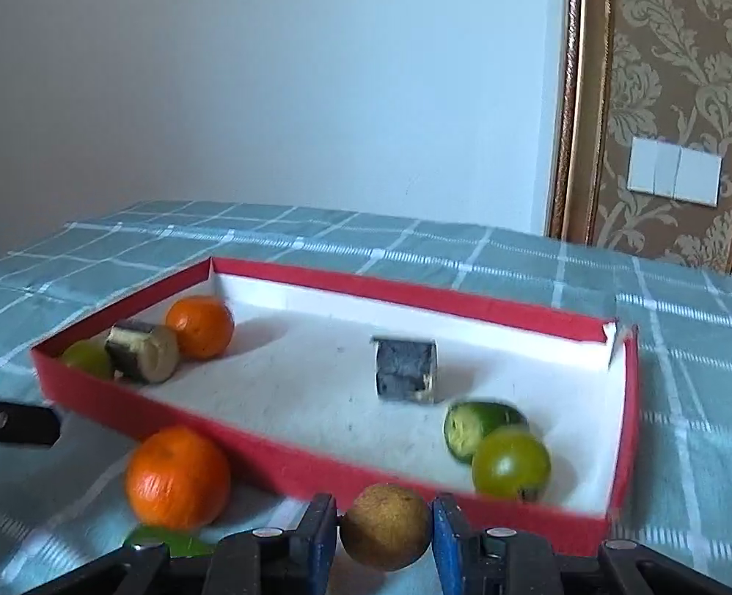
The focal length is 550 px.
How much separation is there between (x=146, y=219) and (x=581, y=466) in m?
0.651

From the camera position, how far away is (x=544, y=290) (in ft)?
1.576

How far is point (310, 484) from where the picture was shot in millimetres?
211

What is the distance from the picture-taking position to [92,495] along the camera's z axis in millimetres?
218

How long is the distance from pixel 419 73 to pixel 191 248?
517 mm

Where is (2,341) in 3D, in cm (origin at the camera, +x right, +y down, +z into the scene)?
(-29.0, 2.5, 36.8)

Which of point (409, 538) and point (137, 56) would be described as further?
point (137, 56)

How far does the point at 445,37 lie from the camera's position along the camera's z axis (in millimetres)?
850

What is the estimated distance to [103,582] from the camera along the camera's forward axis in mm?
73

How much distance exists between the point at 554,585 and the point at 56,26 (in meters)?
1.218

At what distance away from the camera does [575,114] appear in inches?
30.58

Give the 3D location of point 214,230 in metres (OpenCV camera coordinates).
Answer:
(-0.176, -0.081, 0.624)

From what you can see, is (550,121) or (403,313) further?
(550,121)

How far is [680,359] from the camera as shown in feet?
1.184

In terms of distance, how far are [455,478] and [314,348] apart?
14.5cm

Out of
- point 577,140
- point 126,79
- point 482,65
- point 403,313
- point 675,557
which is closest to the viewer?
point 675,557

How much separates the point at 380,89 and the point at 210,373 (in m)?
0.707

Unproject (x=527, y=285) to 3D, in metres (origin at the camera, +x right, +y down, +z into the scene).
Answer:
(0.148, -0.014, 0.490)

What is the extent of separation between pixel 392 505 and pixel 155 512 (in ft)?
0.373

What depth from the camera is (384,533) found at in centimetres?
12.3

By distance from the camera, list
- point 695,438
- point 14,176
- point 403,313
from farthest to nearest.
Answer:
1. point 14,176
2. point 403,313
3. point 695,438

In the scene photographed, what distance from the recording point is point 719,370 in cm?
34.4

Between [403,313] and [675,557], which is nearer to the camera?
[675,557]
